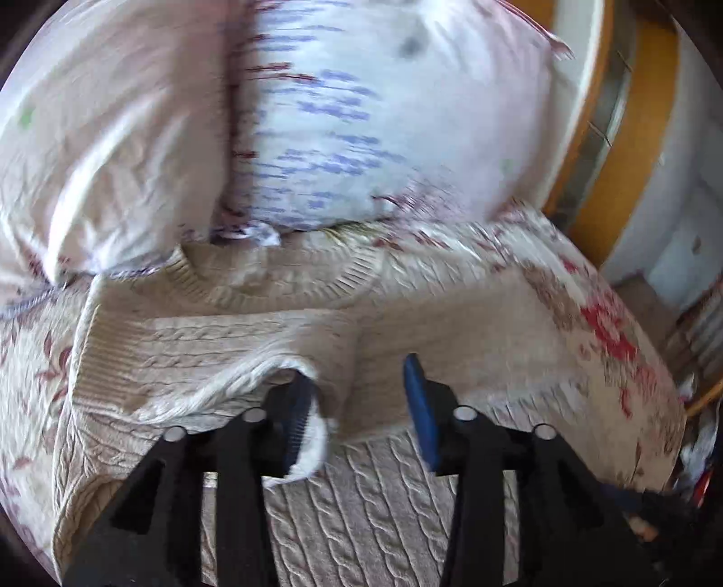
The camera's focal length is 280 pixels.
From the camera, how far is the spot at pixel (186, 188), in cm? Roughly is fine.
Approximately 19 centimetres.
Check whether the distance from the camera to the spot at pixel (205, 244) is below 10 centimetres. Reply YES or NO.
NO.
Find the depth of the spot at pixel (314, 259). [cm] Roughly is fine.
Approximately 27 centimetres.
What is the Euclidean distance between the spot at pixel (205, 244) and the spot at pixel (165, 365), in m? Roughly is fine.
Approximately 0.13 metres.
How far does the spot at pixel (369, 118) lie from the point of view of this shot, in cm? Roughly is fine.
Approximately 22 centimetres.
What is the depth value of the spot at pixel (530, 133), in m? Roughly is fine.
Approximately 0.27 metres.
